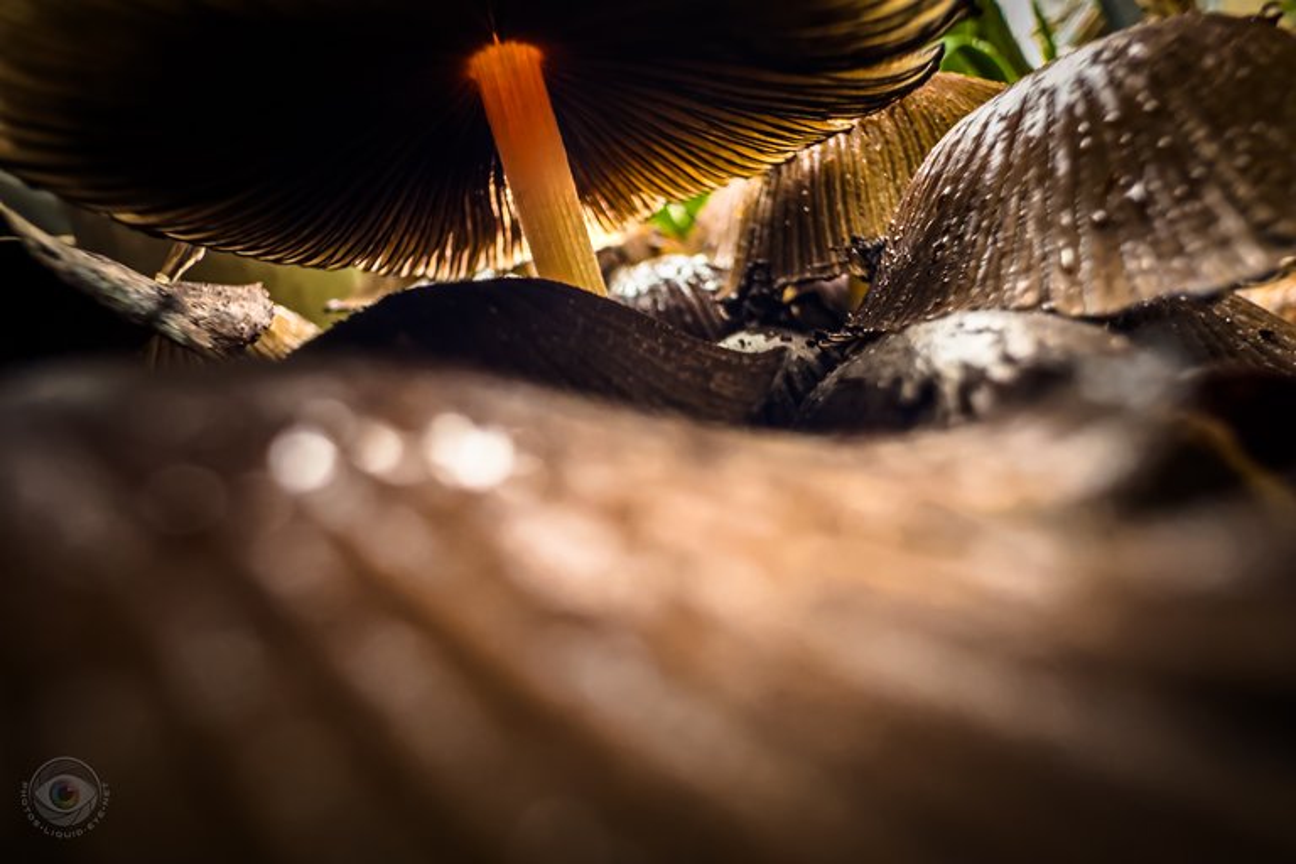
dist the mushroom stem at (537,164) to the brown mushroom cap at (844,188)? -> About 1.6 in
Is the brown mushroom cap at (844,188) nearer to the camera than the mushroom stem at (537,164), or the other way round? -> The mushroom stem
